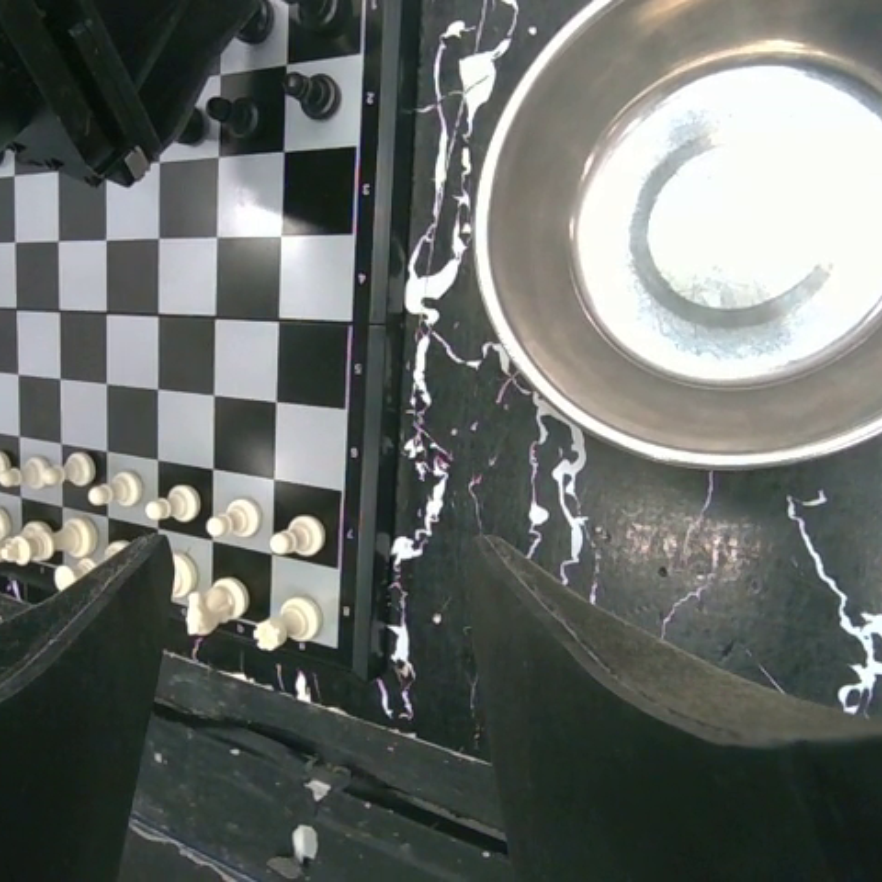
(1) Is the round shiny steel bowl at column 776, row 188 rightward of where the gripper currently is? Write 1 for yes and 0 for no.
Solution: 1
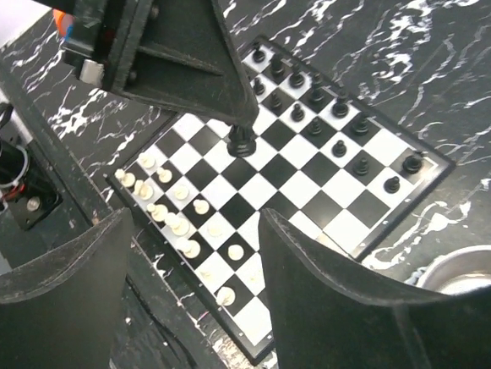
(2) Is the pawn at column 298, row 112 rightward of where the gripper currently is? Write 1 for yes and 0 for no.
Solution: 1
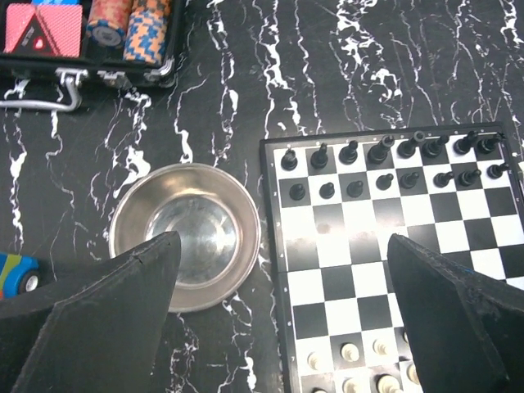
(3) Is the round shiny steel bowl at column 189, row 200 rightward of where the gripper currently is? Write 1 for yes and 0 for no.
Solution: 0
